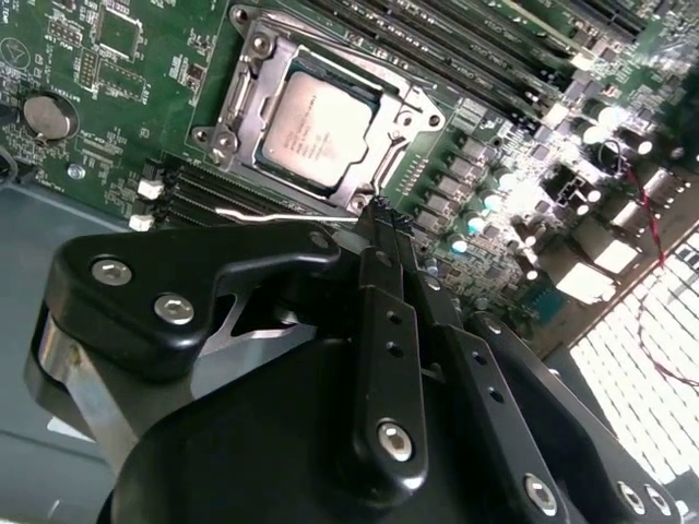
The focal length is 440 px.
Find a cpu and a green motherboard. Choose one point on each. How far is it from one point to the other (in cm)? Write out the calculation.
Cpu: pixel (318, 121), depth ≈ 19.3 cm
Green motherboard: pixel (130, 98), depth ≈ 19.7 cm
Gap across the image ≈ 8.7 cm
Depth gap = 19.7 - 19.3 = 0.4 cm
Straight-line distance = sqrt(gap across the image^2 + depth gap^2) = sqrt(8.7^2 + 0.4^2) = 8.7 cm
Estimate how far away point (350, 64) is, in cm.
18.4
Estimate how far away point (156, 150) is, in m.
0.210
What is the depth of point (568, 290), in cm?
21.3
